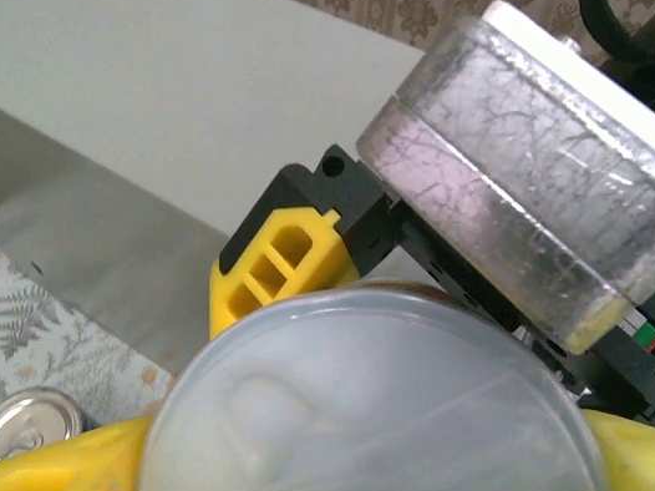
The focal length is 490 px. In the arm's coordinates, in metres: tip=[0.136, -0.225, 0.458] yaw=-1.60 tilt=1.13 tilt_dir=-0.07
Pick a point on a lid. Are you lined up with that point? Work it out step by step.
Lid: at (371, 460)
Going straight down, the gripper lands at: (366, 438)
Offset right in the picture ≈ 0.000 m
Offset up in the picture ≈ -0.006 m
Picture right, in the arm's axes = (cos(yaw), sin(yaw)) = (cos(-1.60), sin(-1.60)) = (-0.029, -1.000)
Picture up, in the arm's axes = (-sin(yaw), cos(yaw)) = (1.000, -0.029)
Move = offset right * picture right + offset up * picture up = 0.000 * (-0.029, -1.000) + (-0.006) * (1.000, -0.029) = (-0.006, 0.000) m
Goal = tip + move = (0.136, -0.225) + (-0.006, 0.000) = (0.130, -0.225) m
Distance to move = sqrt((-0.006)^2 + 0.000^2) = 0.006 m
Lined up (within 0.02 m)? 0.006 < 0.02, so yes
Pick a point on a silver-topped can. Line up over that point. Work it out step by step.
Silver-topped can: at (23, 425)
Going straight down, the gripper lands at: (366, 438)
Offset right in the picture ≈ -0.259 m
Offset up in the picture ≈ 0.112 m
Picture right, in the arm's axes = (cos(yaw), sin(yaw)) = (cos(-1.60), sin(-1.60)) = (-0.029, -1.000)
Picture up, in the arm's axes = (-sin(yaw), cos(yaw)) = (1.000, -0.029)
Move = offset right * picture right + offset up * picture up = -0.259 * (-0.029, -1.000) + 0.112 * (1.000, -0.029) = (0.120, 0.256) m
Goal = tip + move = (0.136, -0.225) + (0.120, 0.256) = (0.256, 0.031) m
Distance to move = sqrt(0.120^2 + 0.256^2) = 0.283 m
Lined up already (within 0.02 m)? 0.283 >= 0.02, so no
